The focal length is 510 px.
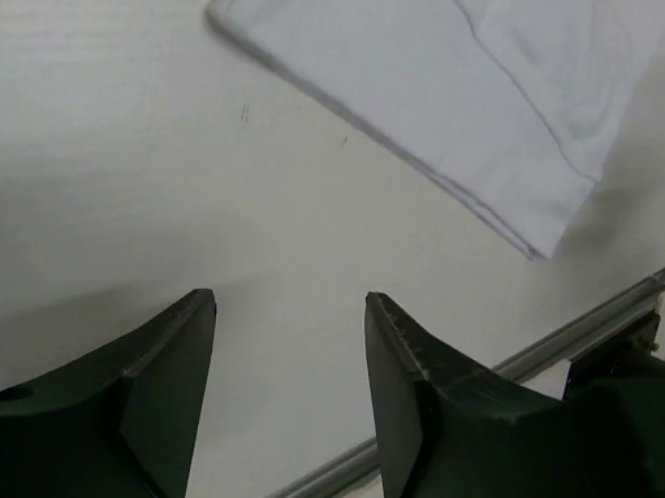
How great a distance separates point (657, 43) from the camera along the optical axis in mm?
396

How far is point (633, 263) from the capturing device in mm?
506

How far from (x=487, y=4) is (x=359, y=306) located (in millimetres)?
166

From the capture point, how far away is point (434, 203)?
28.5 cm

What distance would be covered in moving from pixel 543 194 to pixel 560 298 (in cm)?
11.5

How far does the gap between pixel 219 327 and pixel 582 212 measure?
31.0cm

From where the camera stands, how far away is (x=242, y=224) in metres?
0.211

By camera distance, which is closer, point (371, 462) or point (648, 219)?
point (371, 462)

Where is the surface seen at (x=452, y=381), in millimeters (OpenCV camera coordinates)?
(19, 21, 83)

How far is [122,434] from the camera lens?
7.7 centimetres

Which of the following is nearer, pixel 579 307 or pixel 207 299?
pixel 207 299

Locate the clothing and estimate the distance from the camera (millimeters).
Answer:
(486, 59), 272 millimeters

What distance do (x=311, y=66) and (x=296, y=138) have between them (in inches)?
1.16

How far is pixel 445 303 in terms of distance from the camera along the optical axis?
1.058ft

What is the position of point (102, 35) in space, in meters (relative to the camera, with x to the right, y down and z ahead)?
(-0.073, -0.068, 0.157)

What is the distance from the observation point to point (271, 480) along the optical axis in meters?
0.272

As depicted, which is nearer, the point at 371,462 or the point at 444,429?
the point at 444,429

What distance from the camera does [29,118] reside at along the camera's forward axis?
0.495 ft
